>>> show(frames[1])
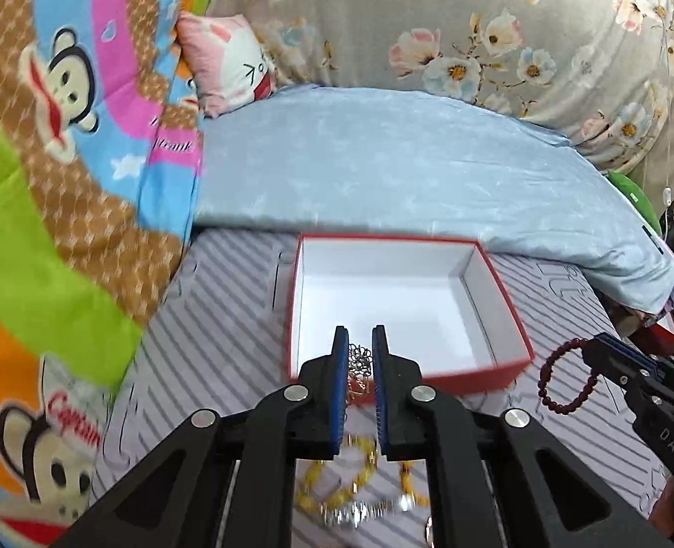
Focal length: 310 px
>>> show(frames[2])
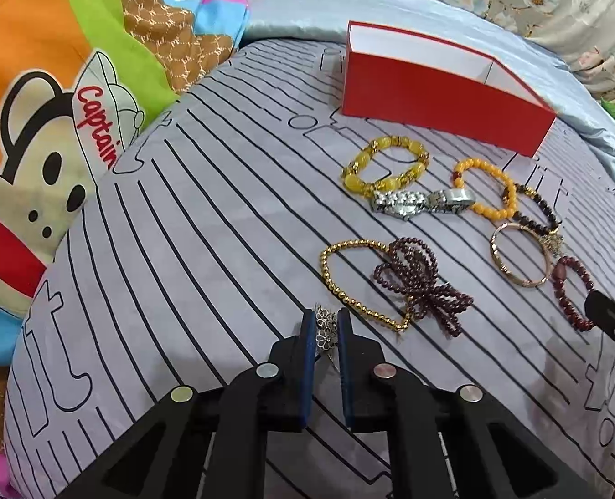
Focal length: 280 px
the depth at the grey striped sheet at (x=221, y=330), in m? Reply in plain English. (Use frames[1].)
Depth: 0.323 m.
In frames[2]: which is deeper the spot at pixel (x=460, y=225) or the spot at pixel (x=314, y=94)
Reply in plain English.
The spot at pixel (x=314, y=94), it's more distant.
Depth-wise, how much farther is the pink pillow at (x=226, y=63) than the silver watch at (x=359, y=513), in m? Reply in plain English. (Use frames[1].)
Depth difference is 0.477 m.
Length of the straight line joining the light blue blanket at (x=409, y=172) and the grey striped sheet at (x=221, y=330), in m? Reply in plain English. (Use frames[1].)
Close to 0.439 m.
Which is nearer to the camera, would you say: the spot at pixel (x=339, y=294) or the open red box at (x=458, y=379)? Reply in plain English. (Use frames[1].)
Closer: the open red box at (x=458, y=379)
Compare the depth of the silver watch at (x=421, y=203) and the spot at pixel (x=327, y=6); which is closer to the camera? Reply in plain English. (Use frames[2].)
It's the silver watch at (x=421, y=203).
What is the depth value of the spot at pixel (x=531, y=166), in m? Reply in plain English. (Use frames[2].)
Maybe 0.223 m.
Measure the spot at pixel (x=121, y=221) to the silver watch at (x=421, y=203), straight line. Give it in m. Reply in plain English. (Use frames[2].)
They're about 0.211 m apart.
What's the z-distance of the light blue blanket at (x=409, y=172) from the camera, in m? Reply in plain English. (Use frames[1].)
I'd say 0.552 m.
